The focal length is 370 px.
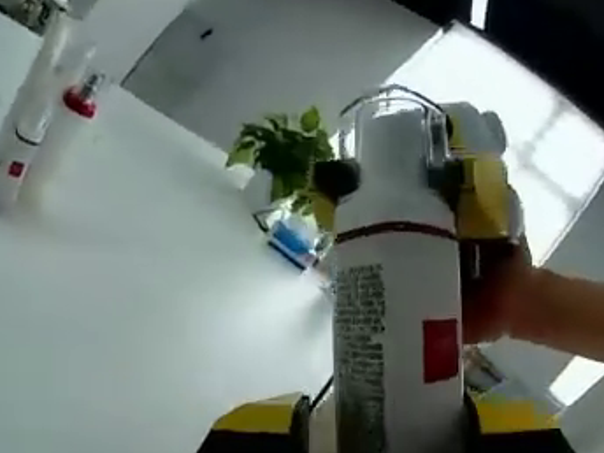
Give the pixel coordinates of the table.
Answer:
(14, 345)

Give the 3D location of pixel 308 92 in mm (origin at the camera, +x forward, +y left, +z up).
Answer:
(2750, -19, 1033)

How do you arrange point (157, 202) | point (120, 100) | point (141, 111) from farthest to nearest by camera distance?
point (141, 111) → point (120, 100) → point (157, 202)

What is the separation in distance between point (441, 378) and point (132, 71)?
13.275 feet

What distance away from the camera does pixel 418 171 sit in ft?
0.304

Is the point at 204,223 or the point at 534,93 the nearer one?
the point at 204,223

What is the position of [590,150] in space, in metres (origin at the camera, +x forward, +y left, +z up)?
(2.081, -2.087, 0.583)

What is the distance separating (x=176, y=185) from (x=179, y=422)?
61.7 centimetres

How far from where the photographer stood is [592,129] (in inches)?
82.14

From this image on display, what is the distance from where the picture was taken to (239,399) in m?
0.352

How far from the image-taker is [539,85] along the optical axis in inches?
88.64

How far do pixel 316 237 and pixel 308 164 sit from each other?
25.8 cm

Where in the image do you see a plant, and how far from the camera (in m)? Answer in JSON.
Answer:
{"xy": [281, 153], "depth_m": 1.147}

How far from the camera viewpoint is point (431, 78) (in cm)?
253.9

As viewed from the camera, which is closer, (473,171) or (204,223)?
(473,171)

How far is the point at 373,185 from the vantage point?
0.096 m

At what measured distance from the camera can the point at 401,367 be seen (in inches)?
3.17

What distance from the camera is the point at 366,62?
265.0cm

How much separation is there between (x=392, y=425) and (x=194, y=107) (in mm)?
3288
